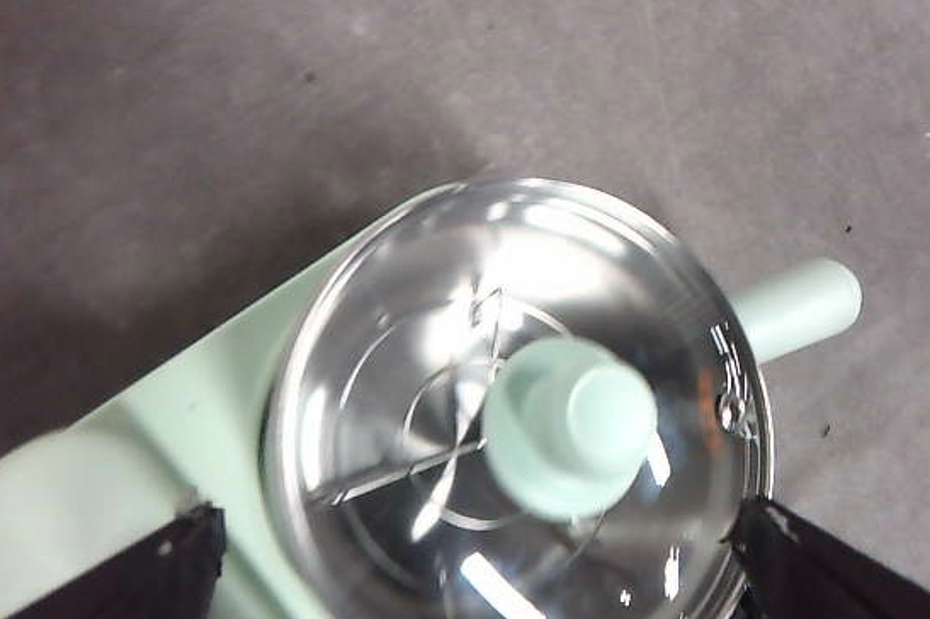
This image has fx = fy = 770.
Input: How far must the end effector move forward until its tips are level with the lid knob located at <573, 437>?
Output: 6.3 cm
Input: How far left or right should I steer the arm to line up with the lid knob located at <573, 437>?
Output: 2.1 cm right
